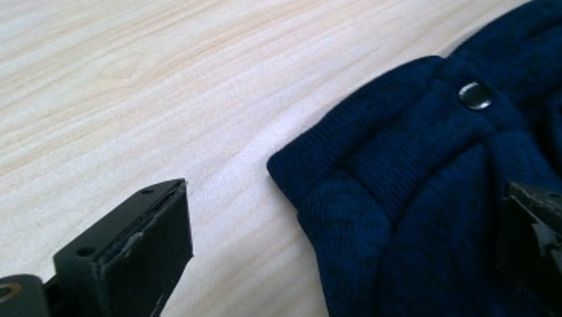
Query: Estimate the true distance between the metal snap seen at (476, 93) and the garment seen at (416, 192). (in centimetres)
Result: Somewhere around 5.1 centimetres.
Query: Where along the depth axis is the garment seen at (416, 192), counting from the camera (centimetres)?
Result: Roughly 10.9 centimetres.
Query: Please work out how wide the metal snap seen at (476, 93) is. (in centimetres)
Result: 1.2 centimetres wide.
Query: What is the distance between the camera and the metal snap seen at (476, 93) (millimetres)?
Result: Depth: 129 millimetres.
